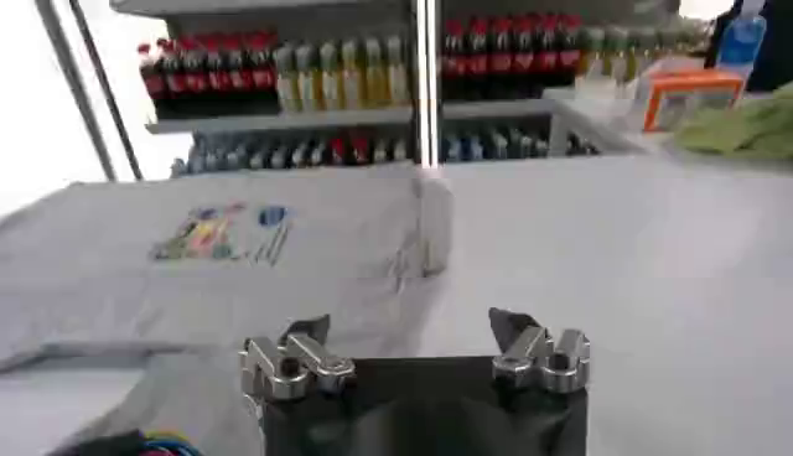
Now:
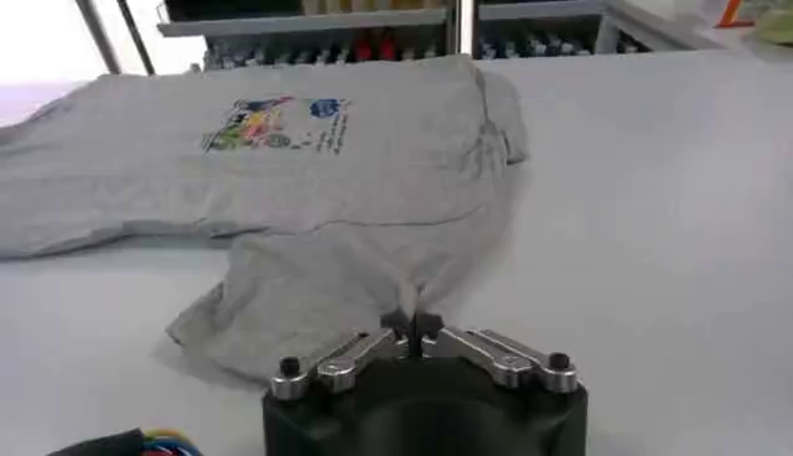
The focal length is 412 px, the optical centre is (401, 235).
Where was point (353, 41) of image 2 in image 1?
[330, 136]
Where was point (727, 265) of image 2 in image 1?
[623, 382]
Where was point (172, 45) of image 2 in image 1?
[160, 141]
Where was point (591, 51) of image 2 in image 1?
[547, 143]
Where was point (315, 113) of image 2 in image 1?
[262, 222]
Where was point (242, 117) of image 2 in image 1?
[193, 226]
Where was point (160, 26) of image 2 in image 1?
[148, 126]
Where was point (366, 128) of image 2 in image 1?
[306, 238]
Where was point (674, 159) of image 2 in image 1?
[588, 266]
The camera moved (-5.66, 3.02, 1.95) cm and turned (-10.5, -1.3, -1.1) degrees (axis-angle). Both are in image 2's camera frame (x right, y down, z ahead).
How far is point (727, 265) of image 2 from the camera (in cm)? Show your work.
Match in image 1: (623, 382)
Lens distortion: small
Corrected for the turn = (623, 382) rotated by (10.5, 1.3, 1.1) degrees = (622, 307)
Shift in x = 622 − 727 = -105 px
Pixels from centre = 622 − 401 = 221 px
Depth = (focal length × move right − pixels from centre × move ahead) ÷ shift = (412 × (-5.66) − 221 × 1.95) ÷ (-105) = (-2331.92 − 430.95) ÷ (-105) = -2762.87 ÷ (-105) = 26.3 cm
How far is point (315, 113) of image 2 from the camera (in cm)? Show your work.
Match in image 1: (262, 222)
Lens distortion: small
Corrected for the turn = (262, 222) rotated by (10.5, 1.3, 1.1) degrees = (270, 143)
Shift in x = 270 − 315 = -45 px
Pixels from centre = 270 − 401 = -131 px
Depth = (focal length × move right − pixels from centre × move ahead) ÷ shift = (412 × (-5.66) − (-131) × 1.95) ÷ (-45) = (-2331.92 − (-255.45)) ÷ (-45) = -2076.47 ÷ (-45) = 46.1 cm
